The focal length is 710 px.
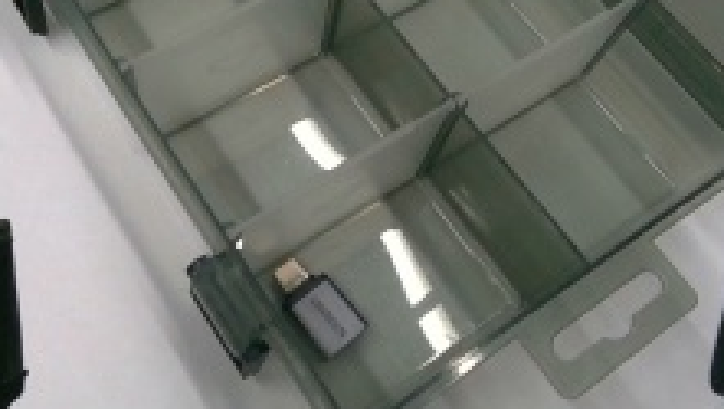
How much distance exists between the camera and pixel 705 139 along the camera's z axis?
225 mm

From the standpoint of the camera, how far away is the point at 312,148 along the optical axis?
8.11 inches

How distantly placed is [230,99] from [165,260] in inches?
2.02

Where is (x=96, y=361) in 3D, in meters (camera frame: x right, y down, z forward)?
(-0.068, 0.040, 0.176)

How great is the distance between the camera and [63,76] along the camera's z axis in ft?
0.669

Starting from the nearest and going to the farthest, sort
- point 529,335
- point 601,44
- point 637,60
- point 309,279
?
point 529,335
point 309,279
point 601,44
point 637,60

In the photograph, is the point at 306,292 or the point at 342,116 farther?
the point at 342,116

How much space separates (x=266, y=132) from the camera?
0.675 ft

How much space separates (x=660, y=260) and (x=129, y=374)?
13.1cm

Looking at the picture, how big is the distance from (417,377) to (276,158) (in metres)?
0.072

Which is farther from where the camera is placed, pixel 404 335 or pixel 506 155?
pixel 506 155

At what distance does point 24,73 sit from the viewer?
202mm

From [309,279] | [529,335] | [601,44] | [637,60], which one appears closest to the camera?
[529,335]

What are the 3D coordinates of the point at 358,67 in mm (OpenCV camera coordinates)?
(-1, -39, 205)

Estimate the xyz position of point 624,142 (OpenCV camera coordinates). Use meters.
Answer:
(0.078, -0.019, 0.221)

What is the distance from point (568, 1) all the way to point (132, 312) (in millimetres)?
167

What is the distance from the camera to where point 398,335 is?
19.0 cm

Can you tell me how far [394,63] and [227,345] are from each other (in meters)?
0.082

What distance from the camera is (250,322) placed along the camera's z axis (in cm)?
15.2

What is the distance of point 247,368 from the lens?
165 mm

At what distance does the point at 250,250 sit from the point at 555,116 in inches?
4.26

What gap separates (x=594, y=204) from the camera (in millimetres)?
212

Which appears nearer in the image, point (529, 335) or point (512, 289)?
point (529, 335)
